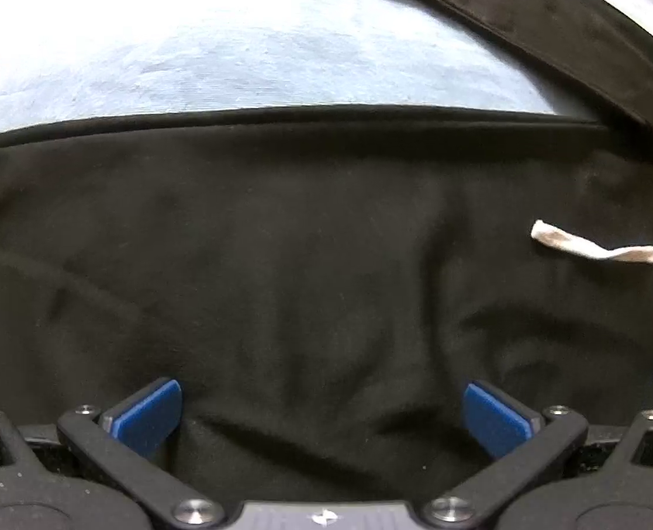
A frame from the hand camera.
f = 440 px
how much farther is the spot at (x=188, y=13) compared to the spot at (x=429, y=414)
Use a full sentence.
Seen from the camera, the spot at (x=188, y=13) lies further off than the spot at (x=429, y=414) by about 67 mm.
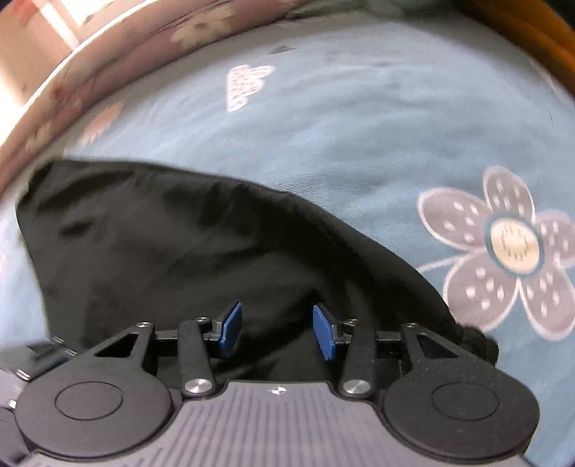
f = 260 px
how much farther is the spot at (x=55, y=229) compared to the spot at (x=345, y=197)
Use a full sentence.
Seen from the camera, the spot at (x=55, y=229) lies further off than the spot at (x=345, y=197) by about 126 mm.
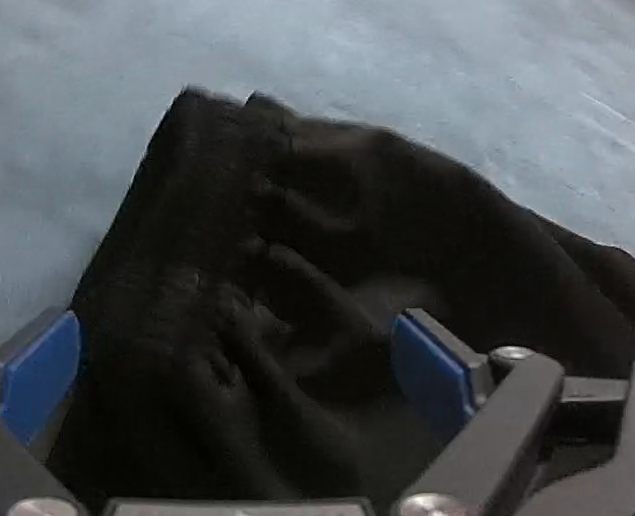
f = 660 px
how much farther is the spot at (x=504, y=48) compared to the spot at (x=182, y=34)
Use a full sentence.
Seen from the camera, the spot at (x=504, y=48) lies further off than the spot at (x=182, y=34) by about 133 mm.
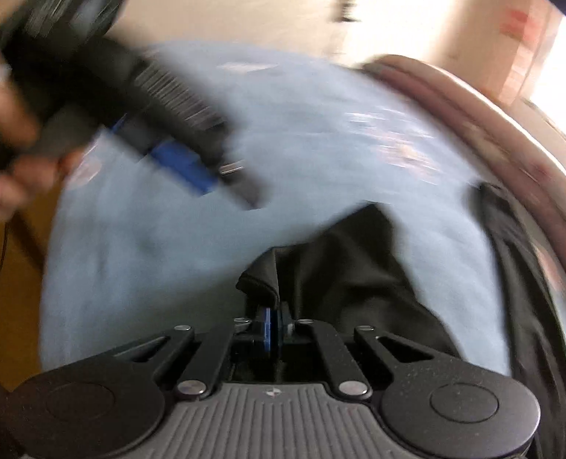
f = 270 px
how much farther is the spot at (x=477, y=236) compared to the spot at (x=238, y=248)
Use a full sentence.
Seen from the camera, the spot at (x=477, y=236) lies further off than the spot at (x=238, y=248) by about 133 mm.
